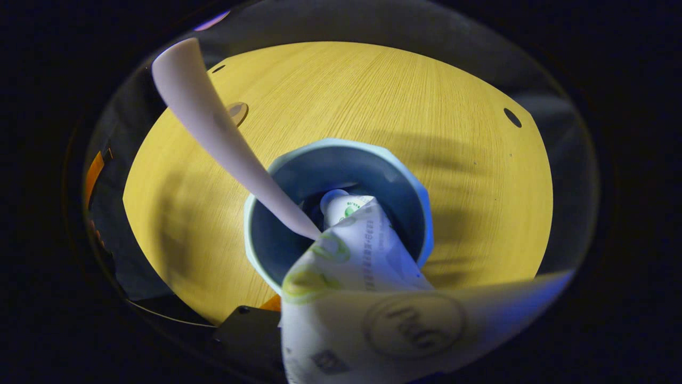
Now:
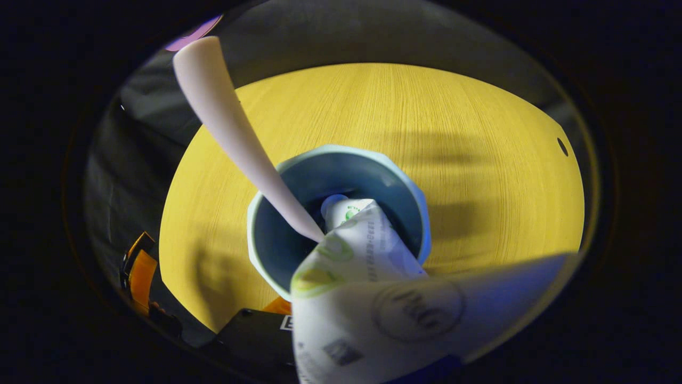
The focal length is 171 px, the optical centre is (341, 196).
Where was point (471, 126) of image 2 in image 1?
[367, 71]
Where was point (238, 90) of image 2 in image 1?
[229, 57]
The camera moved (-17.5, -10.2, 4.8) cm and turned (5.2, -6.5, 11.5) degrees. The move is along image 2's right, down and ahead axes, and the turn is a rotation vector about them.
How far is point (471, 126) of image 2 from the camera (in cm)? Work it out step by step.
Match in image 1: (367, 71)
Lens distortion: too large to triangulate
Depth by eye ≈ 18.1 cm
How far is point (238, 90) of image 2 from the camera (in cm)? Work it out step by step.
Match in image 1: (229, 57)
Lens distortion: too large to triangulate
Depth by eye ≈ 36.7 cm
